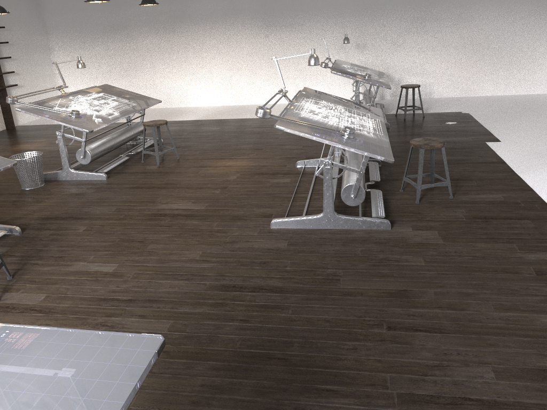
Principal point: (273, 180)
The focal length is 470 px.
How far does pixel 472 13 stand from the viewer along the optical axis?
29.2 ft

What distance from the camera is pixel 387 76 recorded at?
374 inches

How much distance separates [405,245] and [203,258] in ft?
4.92

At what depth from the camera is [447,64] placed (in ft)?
30.3

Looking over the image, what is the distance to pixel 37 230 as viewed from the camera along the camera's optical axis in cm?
425

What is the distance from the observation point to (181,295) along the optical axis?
306 centimetres

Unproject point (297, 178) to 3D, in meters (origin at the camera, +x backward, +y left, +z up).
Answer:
(-5.19, -0.26, 0.02)

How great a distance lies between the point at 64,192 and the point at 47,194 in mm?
183

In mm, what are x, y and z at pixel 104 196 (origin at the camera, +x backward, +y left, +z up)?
(-5030, 1798, -169)

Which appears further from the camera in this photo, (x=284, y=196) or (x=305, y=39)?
(x=305, y=39)

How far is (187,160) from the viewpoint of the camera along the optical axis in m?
6.16

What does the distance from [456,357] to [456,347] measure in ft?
0.26

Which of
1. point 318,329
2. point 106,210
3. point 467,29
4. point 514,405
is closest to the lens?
point 514,405

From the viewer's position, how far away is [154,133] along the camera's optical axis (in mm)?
5974

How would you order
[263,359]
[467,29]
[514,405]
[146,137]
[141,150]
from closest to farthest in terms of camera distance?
[514,405] < [263,359] < [141,150] < [146,137] < [467,29]

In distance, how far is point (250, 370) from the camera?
2347 mm

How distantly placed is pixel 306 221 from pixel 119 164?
3.33 meters

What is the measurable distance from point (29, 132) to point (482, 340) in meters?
8.60

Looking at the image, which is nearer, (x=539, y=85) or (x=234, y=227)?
(x=234, y=227)

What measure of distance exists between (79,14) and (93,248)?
804cm

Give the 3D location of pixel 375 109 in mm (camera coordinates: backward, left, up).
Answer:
(-5269, -1139, 793)

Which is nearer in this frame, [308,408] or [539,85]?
[308,408]

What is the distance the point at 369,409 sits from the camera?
6.78 feet
